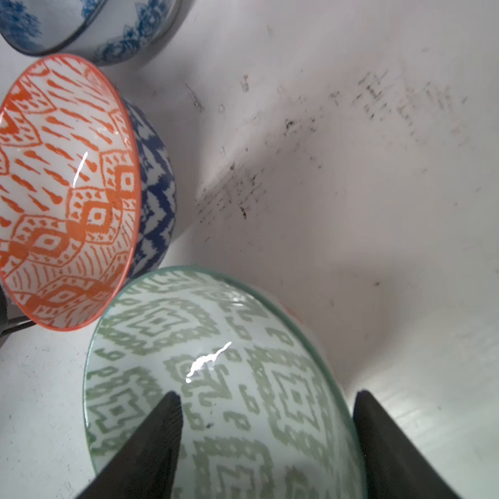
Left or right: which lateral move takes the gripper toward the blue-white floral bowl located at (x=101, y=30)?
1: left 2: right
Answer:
1
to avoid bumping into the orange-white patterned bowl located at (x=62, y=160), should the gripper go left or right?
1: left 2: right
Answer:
2
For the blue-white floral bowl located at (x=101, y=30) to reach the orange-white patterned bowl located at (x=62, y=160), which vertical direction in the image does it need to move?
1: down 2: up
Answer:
1
